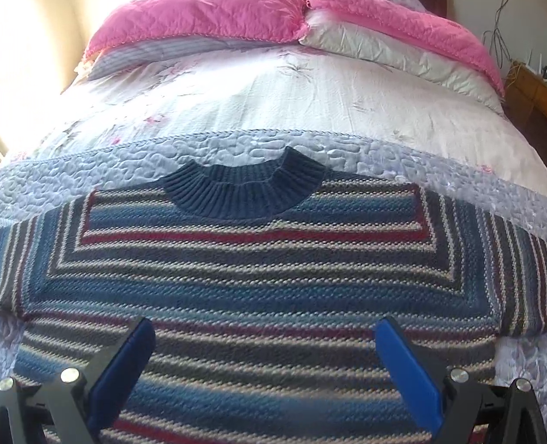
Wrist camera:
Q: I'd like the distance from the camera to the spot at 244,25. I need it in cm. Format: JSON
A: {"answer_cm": 58.2}
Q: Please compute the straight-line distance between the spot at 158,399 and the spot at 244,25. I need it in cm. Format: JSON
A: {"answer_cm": 79.4}
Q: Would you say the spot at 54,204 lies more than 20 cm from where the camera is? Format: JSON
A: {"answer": true}
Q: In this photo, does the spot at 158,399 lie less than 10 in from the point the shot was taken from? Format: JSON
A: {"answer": true}
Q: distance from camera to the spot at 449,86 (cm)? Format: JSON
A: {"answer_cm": 61.4}
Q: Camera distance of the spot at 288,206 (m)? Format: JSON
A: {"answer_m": 0.285}
